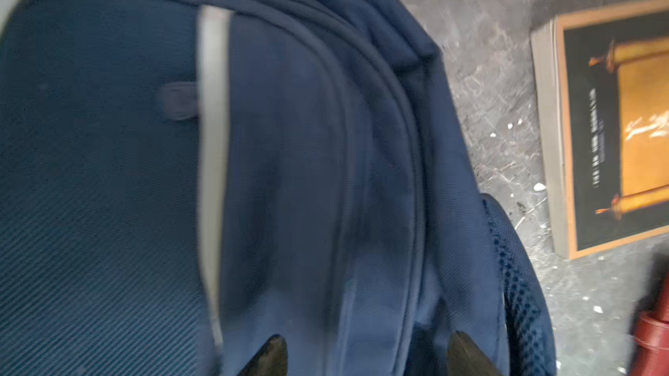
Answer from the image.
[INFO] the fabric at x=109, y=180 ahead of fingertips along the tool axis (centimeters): 4
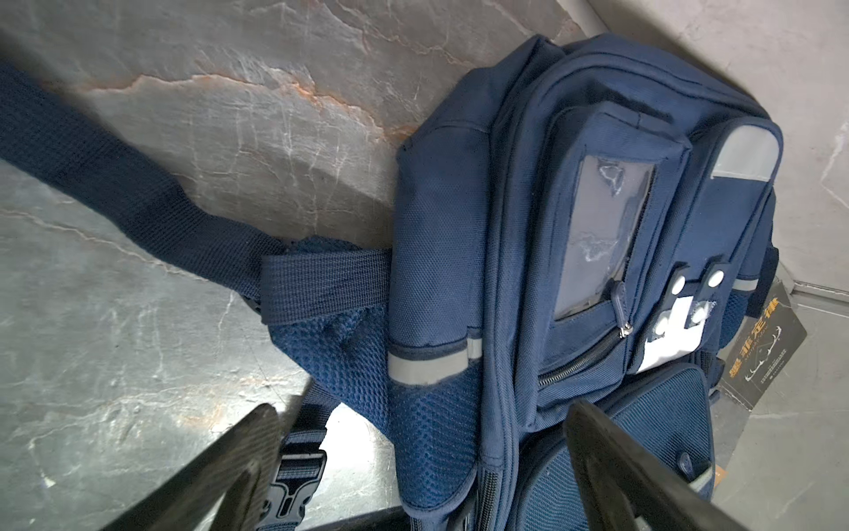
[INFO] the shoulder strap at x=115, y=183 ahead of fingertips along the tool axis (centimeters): 4
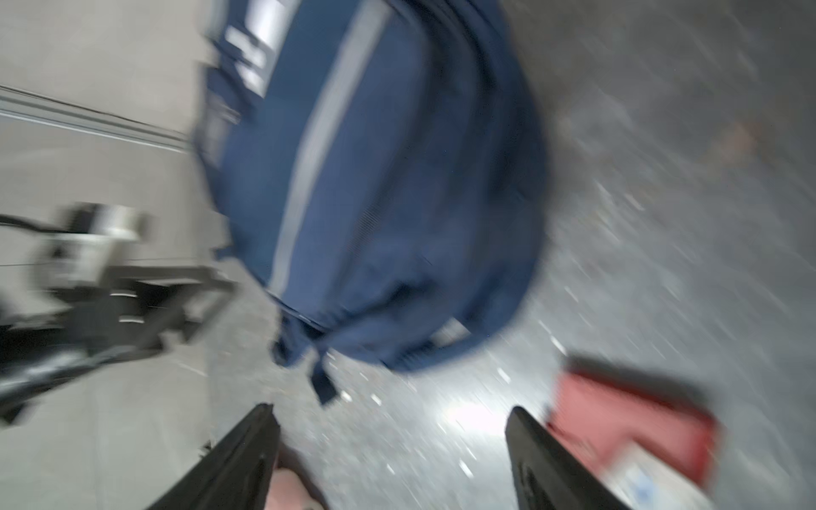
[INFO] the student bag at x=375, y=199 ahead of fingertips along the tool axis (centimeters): 12
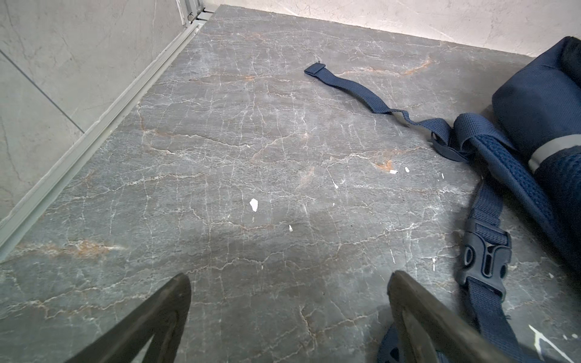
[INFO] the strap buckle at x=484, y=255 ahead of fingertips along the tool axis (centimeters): 4
